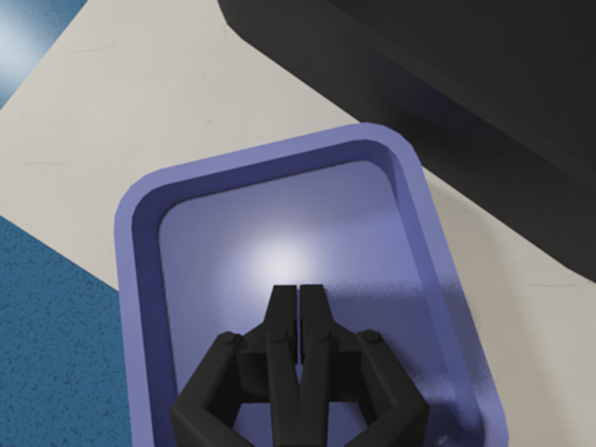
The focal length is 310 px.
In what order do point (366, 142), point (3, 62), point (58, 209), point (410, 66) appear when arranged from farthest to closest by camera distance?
point (3, 62) > point (58, 209) > point (366, 142) > point (410, 66)

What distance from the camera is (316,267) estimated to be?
14.3 cm

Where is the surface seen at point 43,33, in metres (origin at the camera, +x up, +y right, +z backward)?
(0.113, -0.152, -0.185)

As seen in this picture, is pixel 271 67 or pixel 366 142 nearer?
pixel 366 142

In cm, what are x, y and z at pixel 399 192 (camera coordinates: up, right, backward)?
(1.4, 4.5, -13.8)

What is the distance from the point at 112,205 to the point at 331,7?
136 millimetres

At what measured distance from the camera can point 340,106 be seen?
6.33 inches

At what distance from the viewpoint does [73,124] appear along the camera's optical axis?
17.0cm

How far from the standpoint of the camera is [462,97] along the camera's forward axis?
0.107 meters

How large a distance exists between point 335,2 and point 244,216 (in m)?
0.130

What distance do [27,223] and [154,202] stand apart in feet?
0.249

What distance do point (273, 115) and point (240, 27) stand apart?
50 mm

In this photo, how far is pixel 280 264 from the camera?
144mm

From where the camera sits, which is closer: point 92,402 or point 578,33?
point 92,402

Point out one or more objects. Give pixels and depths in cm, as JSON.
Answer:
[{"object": "tray", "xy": [297, 232], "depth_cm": 14.7}]

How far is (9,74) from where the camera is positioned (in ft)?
0.592

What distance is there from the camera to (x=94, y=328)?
0.481ft

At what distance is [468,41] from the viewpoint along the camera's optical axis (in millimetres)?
163
